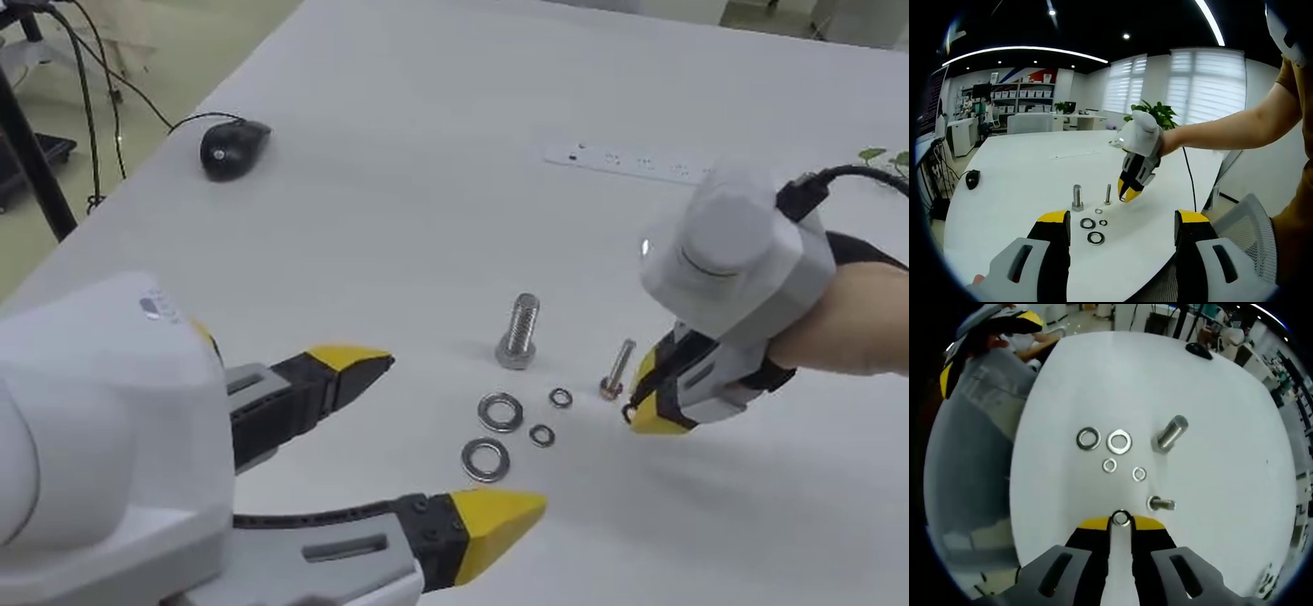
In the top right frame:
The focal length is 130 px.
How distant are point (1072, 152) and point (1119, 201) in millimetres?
424

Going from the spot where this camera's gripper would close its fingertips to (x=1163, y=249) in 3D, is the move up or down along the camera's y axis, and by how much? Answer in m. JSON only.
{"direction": "down", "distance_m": 0.143}

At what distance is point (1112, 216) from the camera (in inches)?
11.90

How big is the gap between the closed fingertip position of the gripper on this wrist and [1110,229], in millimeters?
183

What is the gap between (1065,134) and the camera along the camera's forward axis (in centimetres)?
102.7

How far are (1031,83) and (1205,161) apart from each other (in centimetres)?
419.0

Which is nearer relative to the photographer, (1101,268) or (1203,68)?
(1101,268)

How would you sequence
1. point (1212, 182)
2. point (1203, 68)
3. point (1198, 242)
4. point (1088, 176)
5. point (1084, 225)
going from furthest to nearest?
point (1203, 68)
point (1212, 182)
point (1088, 176)
point (1084, 225)
point (1198, 242)

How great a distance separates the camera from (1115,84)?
10.754 ft

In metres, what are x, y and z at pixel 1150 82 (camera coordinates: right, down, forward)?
(0.689, -1.526, 2.471)

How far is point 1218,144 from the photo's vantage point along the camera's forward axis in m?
0.23

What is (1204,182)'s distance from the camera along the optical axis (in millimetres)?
557

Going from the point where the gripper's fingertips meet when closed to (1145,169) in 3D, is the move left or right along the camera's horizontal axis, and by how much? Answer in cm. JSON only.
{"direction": "right", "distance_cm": 5.2}

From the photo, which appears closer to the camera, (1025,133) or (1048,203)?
(1048,203)

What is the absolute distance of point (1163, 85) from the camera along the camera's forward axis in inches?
88.77

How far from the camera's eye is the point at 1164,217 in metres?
0.32

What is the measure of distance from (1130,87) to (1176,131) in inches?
121.34

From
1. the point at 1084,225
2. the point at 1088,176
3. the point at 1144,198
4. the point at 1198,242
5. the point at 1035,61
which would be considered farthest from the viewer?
the point at 1035,61

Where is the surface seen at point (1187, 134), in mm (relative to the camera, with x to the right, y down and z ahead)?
(149, -42, 252)

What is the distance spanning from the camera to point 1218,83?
1468 millimetres

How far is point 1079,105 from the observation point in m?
4.32

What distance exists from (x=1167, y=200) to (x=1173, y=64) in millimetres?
2673

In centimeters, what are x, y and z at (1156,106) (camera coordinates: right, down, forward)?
(28.5, -34.7, 88.9)

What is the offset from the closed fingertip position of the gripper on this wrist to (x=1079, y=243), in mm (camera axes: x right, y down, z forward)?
(-77, 114, 95)

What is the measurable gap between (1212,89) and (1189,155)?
1514 mm

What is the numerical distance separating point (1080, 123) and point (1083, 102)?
2063mm
